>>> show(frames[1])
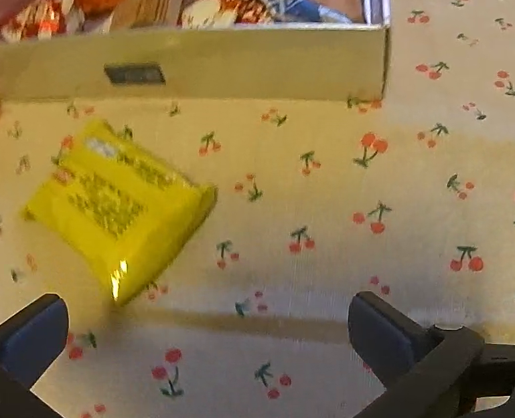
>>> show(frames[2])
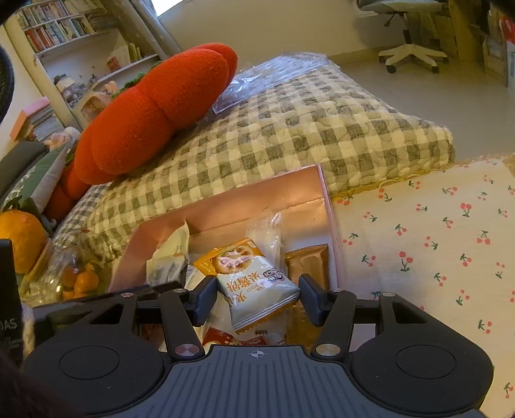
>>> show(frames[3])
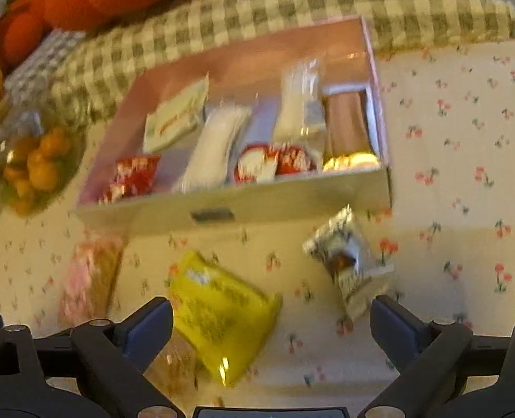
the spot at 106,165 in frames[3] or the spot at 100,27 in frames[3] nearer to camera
the spot at 106,165 in frames[3]
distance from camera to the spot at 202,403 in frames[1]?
around 17.0 cm
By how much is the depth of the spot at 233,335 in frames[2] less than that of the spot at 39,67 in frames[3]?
42.7 cm
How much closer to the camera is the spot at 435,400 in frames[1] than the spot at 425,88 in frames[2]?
87.7 cm
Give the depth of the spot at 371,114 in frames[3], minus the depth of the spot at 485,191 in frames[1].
10.0 cm
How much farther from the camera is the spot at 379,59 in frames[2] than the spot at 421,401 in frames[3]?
127.7 cm
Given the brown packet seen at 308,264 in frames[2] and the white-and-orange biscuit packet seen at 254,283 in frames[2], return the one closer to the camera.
the white-and-orange biscuit packet
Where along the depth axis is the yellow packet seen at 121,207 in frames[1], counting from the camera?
around 19.6 cm
